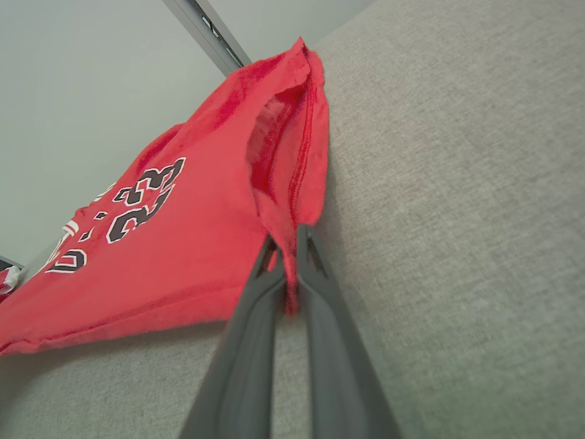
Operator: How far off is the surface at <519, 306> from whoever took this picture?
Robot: 9.2 cm
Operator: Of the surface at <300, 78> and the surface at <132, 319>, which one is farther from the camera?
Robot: the surface at <300, 78>
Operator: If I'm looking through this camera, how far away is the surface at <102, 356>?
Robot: 19.3 cm
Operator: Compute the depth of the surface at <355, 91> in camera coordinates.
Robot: 20.3 cm
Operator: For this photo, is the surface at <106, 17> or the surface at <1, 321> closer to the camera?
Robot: the surface at <1, 321>
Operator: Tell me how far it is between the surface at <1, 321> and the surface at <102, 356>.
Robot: 12.5 cm
